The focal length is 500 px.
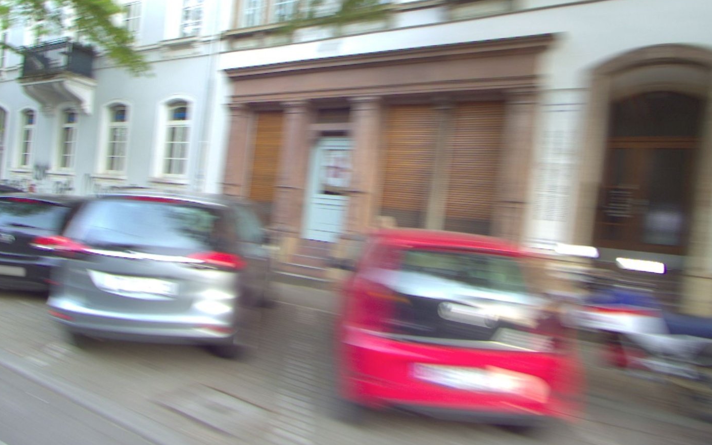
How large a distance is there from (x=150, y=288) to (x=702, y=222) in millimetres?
8768

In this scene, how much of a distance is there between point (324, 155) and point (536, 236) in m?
5.02

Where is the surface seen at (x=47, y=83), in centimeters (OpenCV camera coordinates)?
(-949, -411, 1507)

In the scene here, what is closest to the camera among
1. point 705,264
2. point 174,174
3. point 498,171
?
point 705,264

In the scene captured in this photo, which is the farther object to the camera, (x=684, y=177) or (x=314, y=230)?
(x=314, y=230)

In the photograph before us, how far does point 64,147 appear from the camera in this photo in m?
16.6

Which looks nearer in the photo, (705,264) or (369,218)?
(705,264)

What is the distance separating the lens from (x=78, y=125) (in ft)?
51.3

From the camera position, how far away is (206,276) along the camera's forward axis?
4.46 metres

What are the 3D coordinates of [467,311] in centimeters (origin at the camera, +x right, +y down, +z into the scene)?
(75, 58, 347)

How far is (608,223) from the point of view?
376 inches

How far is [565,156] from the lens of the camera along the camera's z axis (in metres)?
8.52

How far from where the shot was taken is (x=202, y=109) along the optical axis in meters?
12.9

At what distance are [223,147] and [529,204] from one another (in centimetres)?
740

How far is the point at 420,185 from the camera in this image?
10.1 m

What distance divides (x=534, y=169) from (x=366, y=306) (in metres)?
5.98

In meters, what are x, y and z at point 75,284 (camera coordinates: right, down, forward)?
(-2.52, 0.53, 4.35)

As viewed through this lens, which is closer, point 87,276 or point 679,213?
point 87,276

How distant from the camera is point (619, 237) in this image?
9389 mm

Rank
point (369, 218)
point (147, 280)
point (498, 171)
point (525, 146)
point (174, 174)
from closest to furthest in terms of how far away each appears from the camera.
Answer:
point (147, 280) → point (525, 146) → point (498, 171) → point (369, 218) → point (174, 174)

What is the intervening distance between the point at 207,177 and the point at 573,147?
842 cm

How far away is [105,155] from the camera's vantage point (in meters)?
15.1

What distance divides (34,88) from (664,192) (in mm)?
17415
